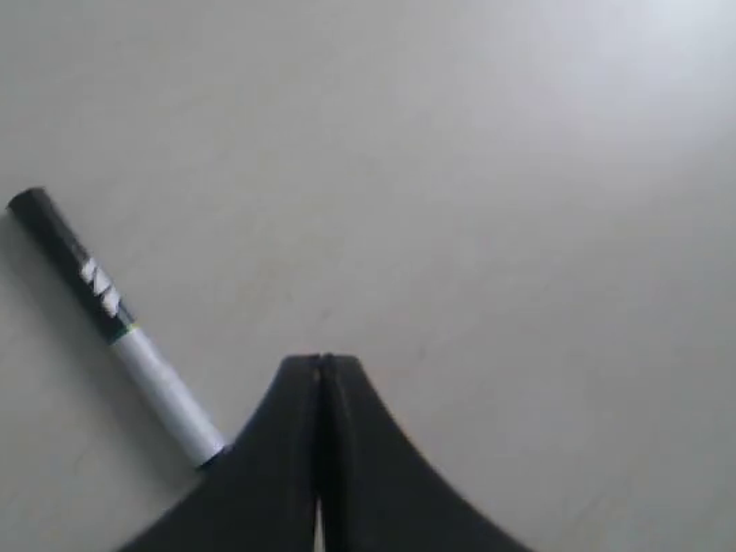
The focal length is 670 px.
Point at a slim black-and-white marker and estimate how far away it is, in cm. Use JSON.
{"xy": [33, 207], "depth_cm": 29.4}
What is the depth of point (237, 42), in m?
0.36
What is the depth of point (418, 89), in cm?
38.0
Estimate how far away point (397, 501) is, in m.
0.07
